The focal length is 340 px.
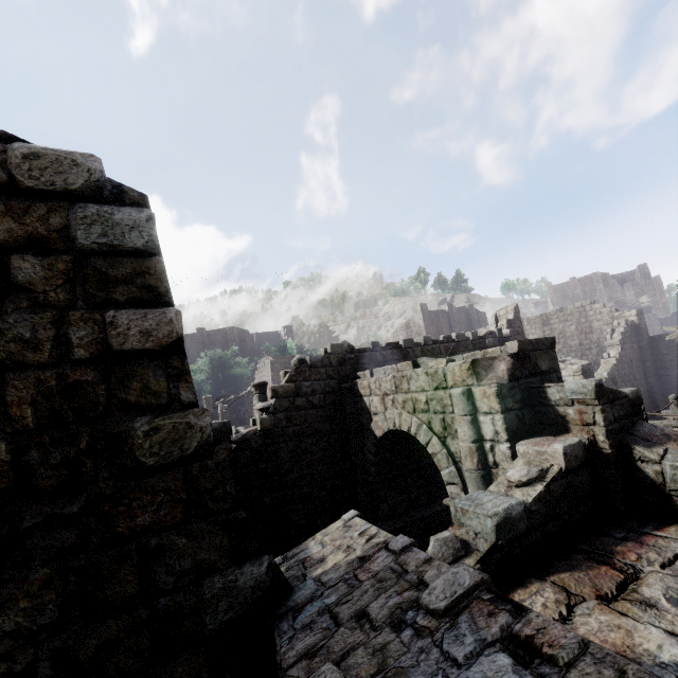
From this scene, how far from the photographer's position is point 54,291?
8.98 feet

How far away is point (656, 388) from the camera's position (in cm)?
2306

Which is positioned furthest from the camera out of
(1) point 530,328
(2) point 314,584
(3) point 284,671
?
(1) point 530,328

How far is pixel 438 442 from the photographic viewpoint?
284 inches

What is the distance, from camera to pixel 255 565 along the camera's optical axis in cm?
299

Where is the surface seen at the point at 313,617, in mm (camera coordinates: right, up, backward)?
(-200, -2141, -2609)

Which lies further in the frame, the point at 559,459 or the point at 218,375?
the point at 218,375

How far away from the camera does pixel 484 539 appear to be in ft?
14.2

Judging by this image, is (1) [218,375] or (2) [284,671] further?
(1) [218,375]

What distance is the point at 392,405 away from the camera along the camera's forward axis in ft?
28.5

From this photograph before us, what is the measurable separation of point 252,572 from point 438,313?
140 ft

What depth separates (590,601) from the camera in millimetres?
3604

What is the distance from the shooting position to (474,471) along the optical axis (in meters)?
6.29

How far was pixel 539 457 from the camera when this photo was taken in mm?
5352

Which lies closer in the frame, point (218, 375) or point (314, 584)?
point (314, 584)

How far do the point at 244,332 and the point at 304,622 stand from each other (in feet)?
169

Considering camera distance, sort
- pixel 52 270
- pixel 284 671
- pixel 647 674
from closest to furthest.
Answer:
pixel 647 674 → pixel 284 671 → pixel 52 270

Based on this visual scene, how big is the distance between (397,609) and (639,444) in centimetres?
530

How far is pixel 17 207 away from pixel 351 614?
159 inches

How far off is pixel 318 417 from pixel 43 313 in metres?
8.11

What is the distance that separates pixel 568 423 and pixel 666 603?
275 cm

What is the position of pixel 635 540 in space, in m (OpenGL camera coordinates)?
(3.96, -2.70, -4.54)

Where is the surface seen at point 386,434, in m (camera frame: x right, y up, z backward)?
(1.28, -2.60, -9.18)
